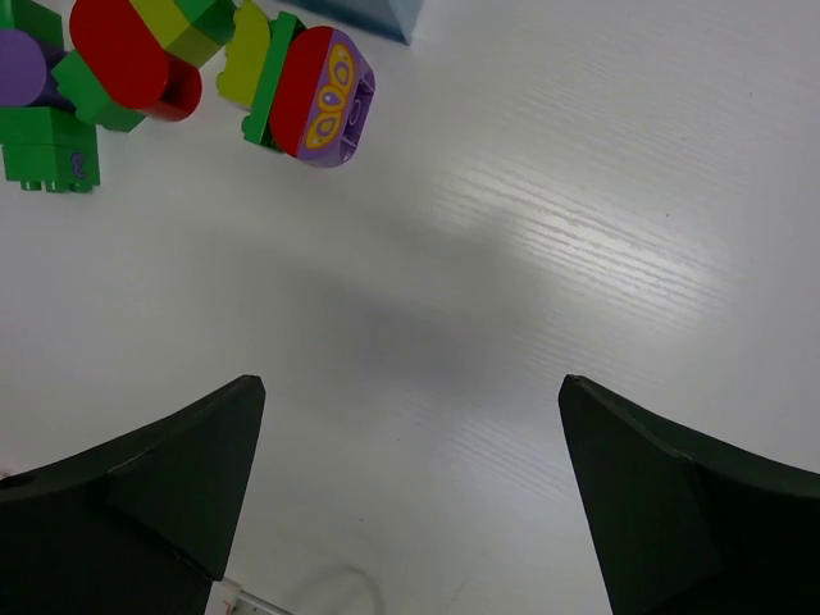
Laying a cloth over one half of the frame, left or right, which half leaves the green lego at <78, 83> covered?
left
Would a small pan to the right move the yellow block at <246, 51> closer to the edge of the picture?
yes
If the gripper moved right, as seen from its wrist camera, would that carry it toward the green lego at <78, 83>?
no
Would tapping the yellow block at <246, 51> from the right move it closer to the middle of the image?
no
